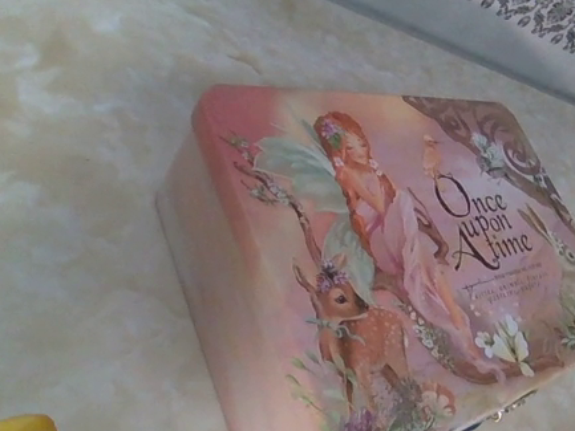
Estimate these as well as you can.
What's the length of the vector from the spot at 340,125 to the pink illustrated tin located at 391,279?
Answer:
8.6 cm
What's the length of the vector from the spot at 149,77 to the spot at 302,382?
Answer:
23.3 cm
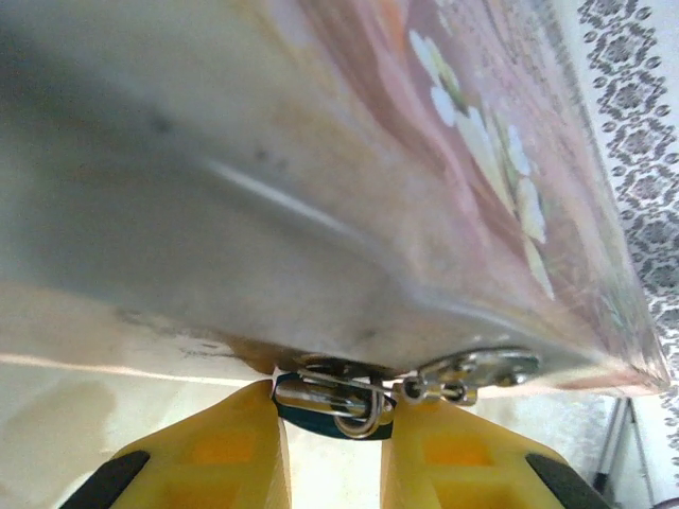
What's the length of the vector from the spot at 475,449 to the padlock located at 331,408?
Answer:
2.7 cm
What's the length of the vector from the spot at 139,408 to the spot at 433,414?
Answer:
8.4 cm
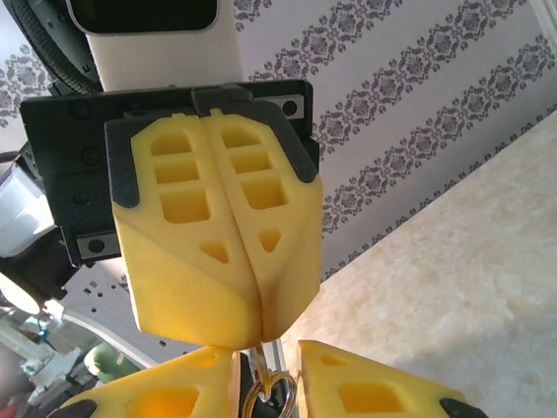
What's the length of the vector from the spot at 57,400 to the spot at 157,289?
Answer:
142.0 cm
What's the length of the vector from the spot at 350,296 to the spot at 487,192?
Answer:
27.9 cm
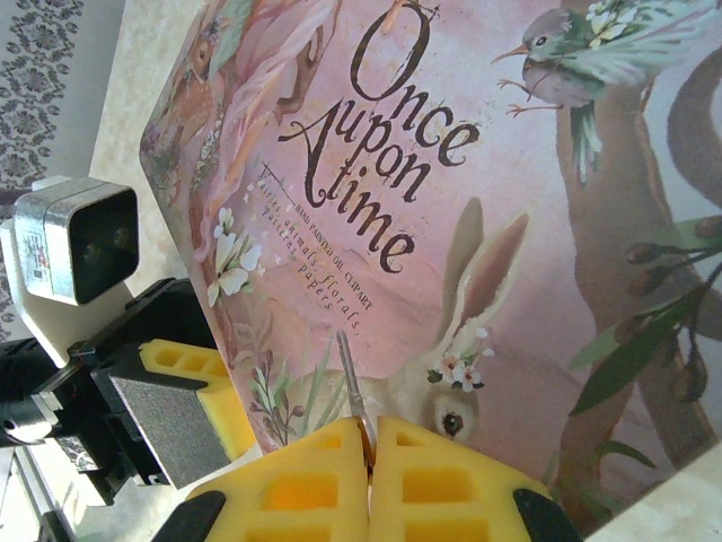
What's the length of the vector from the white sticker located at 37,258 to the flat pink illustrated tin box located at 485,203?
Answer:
16.1 cm
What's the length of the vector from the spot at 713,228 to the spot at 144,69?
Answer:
57.9 cm
